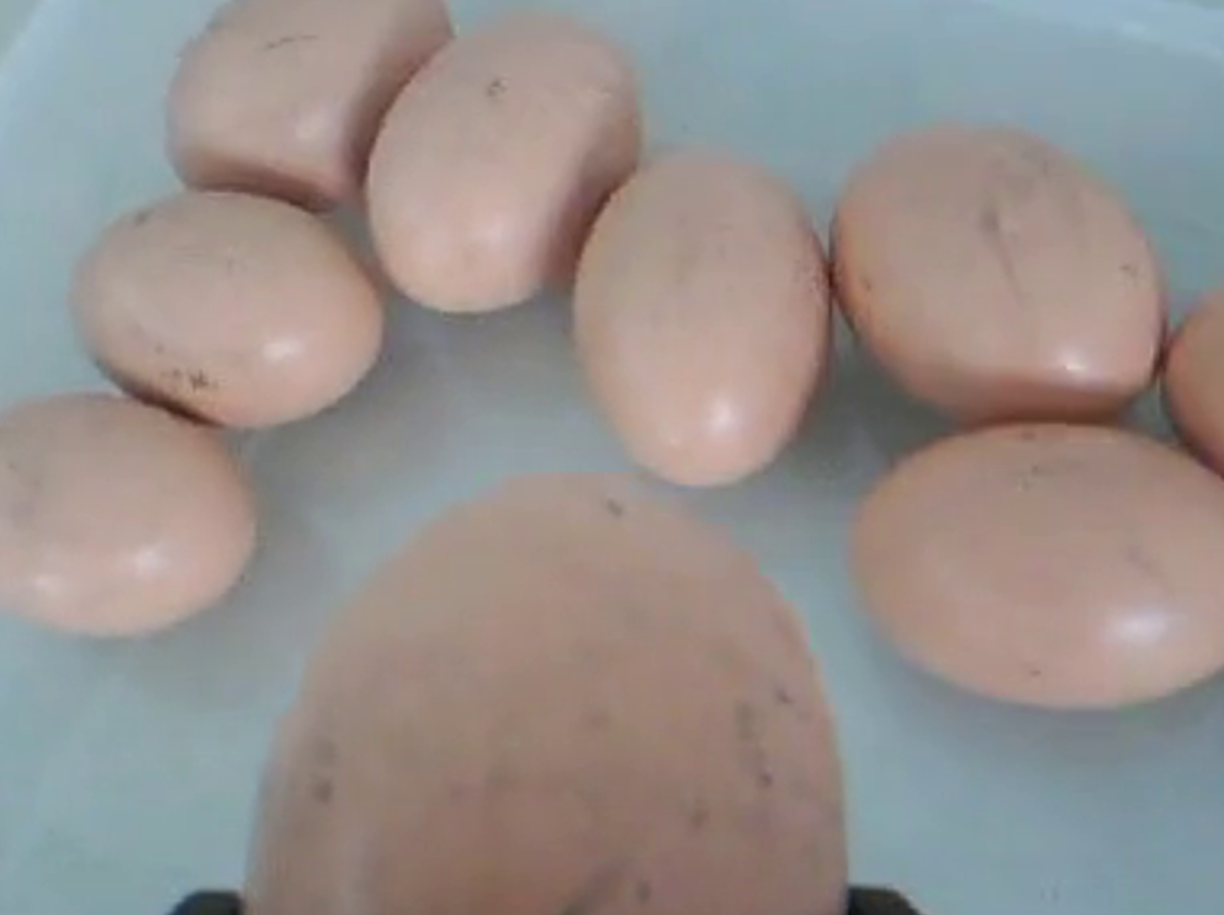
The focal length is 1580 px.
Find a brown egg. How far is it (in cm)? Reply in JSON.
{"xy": [547, 890], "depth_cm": 9.7}
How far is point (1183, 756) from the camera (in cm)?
24.6
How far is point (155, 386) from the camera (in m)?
0.27
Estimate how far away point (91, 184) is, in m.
0.34
